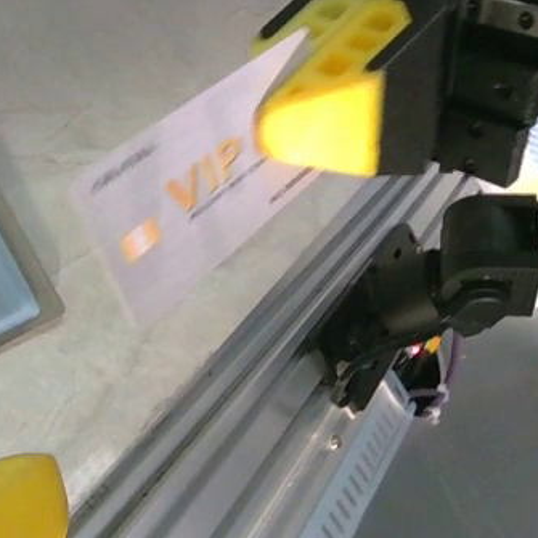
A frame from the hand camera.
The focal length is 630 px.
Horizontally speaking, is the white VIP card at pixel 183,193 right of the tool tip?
no
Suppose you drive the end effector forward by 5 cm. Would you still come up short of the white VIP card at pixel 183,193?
yes
